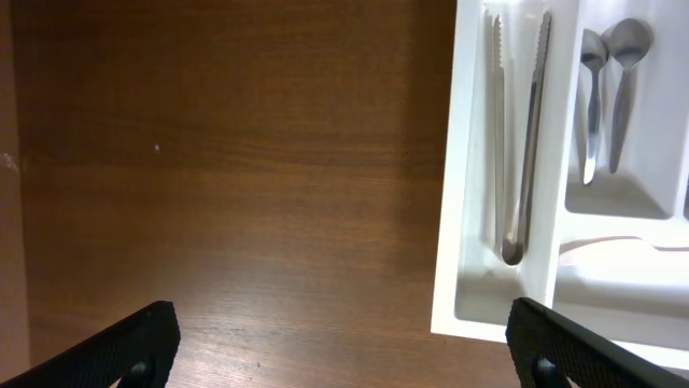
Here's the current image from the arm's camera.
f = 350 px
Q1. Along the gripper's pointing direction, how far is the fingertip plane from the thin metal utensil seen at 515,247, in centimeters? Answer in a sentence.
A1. The forward offset of the thin metal utensil seen at 515,247 from the gripper's fingertips along the approach axis is 20.8 centimeters.

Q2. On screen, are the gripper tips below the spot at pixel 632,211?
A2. Yes.

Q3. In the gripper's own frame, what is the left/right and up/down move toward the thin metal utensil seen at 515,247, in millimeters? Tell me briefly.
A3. Shift 163 millimeters right and 119 millimeters down.

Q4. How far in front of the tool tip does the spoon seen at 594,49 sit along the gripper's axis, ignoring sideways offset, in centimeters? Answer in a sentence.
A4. In the pointing direction, the distance still to close between the jaws and the spoon seen at 594,49 is 25.8 centimeters.

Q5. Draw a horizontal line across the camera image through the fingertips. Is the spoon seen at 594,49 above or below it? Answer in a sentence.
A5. The spoon seen at 594,49 appears above the fingertips in the camera image.

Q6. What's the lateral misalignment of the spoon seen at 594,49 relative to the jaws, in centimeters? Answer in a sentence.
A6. The side-to-side move that centers the gripper on the spoon seen at 594,49 is 21.8 centimeters right.

